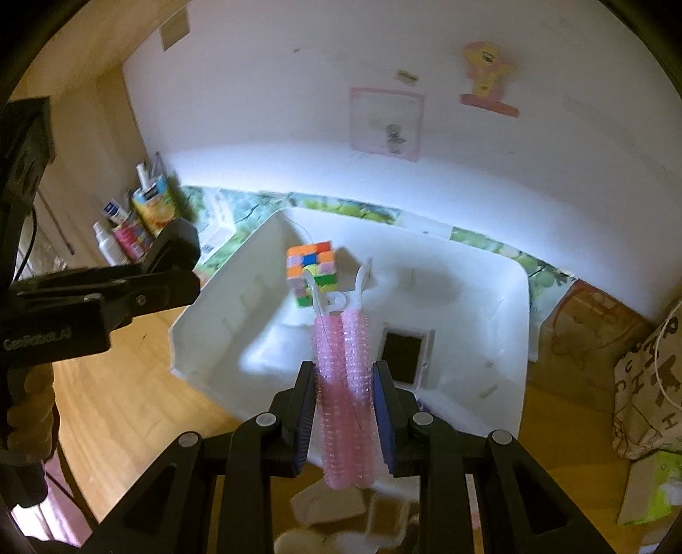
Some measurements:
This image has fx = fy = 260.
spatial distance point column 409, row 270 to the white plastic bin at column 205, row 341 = 10.1 in.
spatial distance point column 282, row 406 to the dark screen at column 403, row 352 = 7.6 in.
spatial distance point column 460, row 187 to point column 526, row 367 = 6.9 in.
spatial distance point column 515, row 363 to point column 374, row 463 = 6.4 in.
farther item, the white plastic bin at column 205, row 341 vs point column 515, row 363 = The white plastic bin at column 205, row 341.
